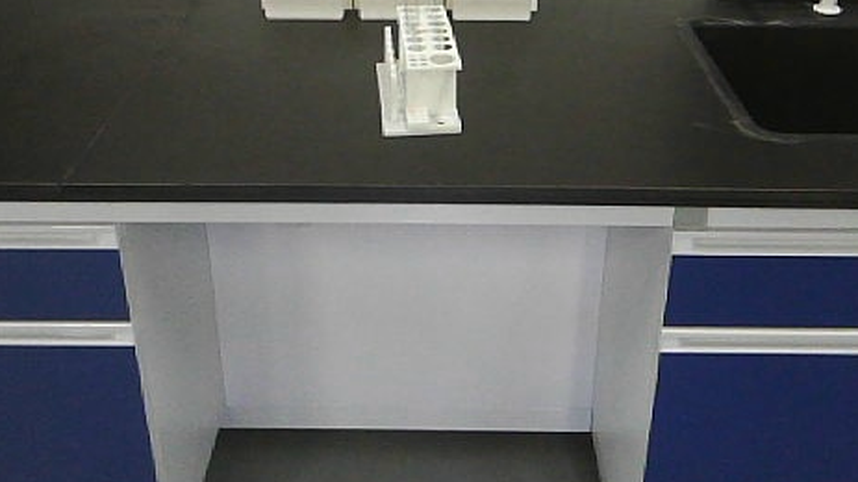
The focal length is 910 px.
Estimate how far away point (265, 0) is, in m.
1.504
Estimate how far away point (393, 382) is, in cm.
164.2
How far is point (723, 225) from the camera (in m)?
1.090
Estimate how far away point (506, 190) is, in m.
1.048
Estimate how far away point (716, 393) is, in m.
1.197
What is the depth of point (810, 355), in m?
1.169
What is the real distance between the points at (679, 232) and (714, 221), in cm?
4.3
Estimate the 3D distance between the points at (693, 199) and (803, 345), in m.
0.300
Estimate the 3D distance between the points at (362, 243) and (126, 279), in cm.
45.6
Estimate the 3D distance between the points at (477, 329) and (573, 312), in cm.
16.9
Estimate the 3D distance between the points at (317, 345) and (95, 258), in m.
0.570
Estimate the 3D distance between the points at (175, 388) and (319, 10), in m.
0.629
